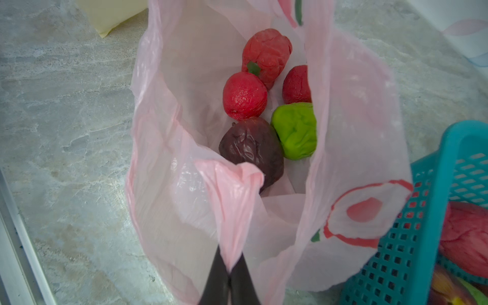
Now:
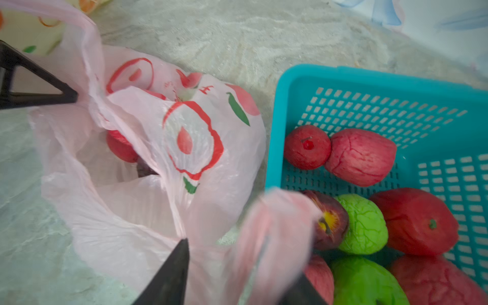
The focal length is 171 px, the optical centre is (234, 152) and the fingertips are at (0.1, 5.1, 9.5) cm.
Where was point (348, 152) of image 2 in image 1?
[477, 233]
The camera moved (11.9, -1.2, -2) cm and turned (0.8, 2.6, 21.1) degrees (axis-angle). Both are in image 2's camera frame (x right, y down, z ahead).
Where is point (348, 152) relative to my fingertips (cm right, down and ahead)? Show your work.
Match in image 1: (477, 233)
Lens distortion: small
Without the rotation = (477, 233) rotated by (-0.8, -2.6, -21.1) degrees = (468, 144)
Shift in x = 468 - 348 = 120 px
Pixels from centre = 468 - 234 = 234 px
Depth = (focal length * move right - pixels from centre * move ahead) / shift = (171 * 11.9 - 234 * (-2)) / 120 = (2034.9 - (-468)) / 120 = 2502.9 / 120 = 20.9 cm
Right of the camera = (x - centre x) * depth / focal length = (348 - 234) * 20.9 / 171 = 13.9 cm
Down from the camera = (y - centre y) * depth / focal length = (152 - 152) * 20.9 / 171 = 0.0 cm
Offset = (right, down, depth) - fingertips = (13.9, 0.0, 20.9) - (0.1, 5.1, 9.5) = (13.8, -5.1, 11.4) cm
Would closing now pinch that exact spot? no
